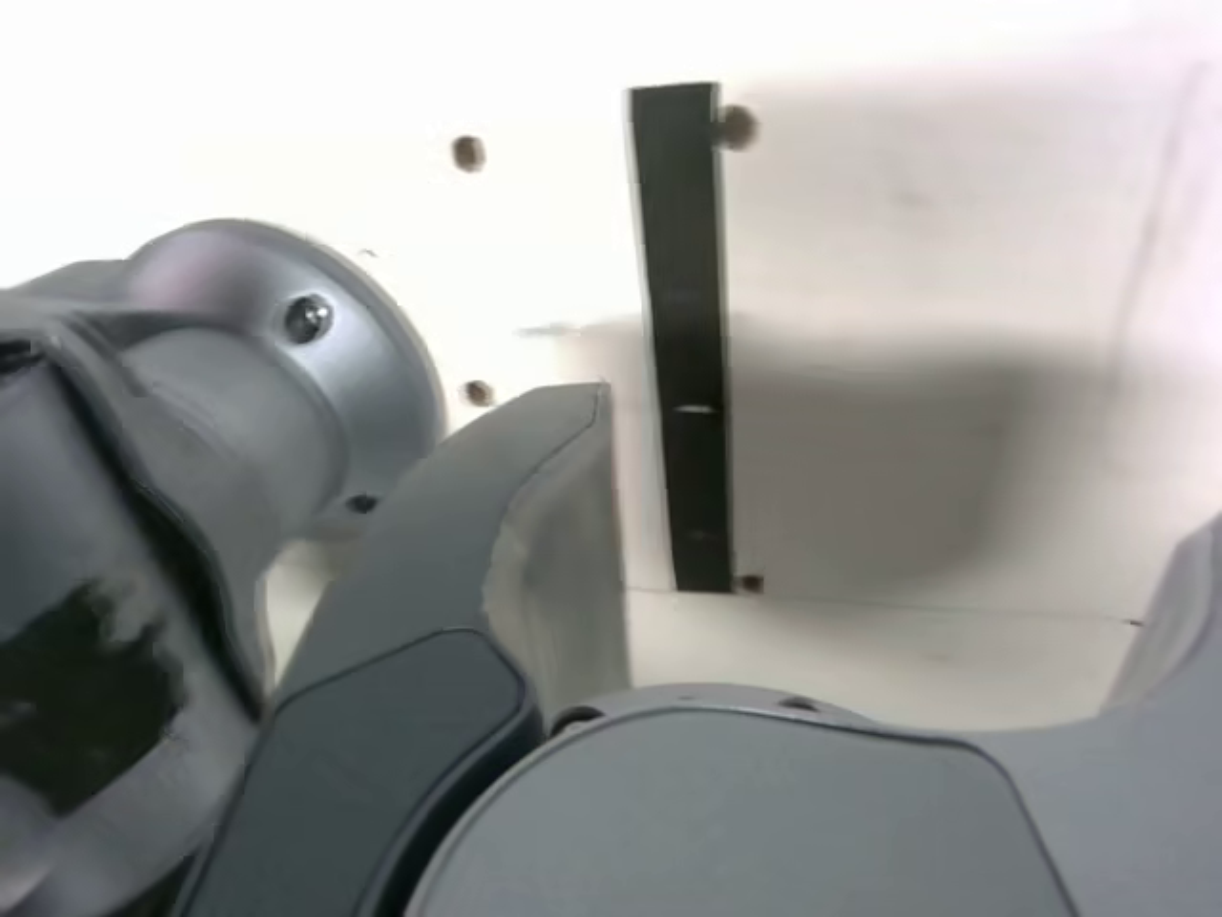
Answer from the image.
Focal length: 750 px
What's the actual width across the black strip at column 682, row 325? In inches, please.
0.8 in.
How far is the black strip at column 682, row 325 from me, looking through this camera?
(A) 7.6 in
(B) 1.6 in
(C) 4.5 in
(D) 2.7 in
(A)
